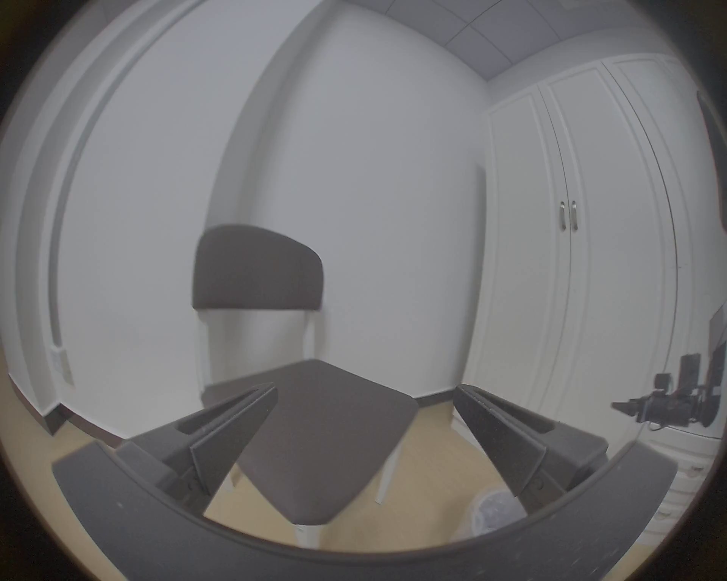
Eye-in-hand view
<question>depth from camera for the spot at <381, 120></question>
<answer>Maybe 799 mm.</answer>
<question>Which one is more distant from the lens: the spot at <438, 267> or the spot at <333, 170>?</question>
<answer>That would be the spot at <438, 267>.</answer>
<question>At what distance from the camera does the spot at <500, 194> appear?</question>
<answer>I'd say 747 mm.</answer>
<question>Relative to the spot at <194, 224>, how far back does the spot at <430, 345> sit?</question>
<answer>The spot at <430, 345> sits 655 mm further back.</answer>
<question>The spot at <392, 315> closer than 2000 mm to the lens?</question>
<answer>yes</answer>
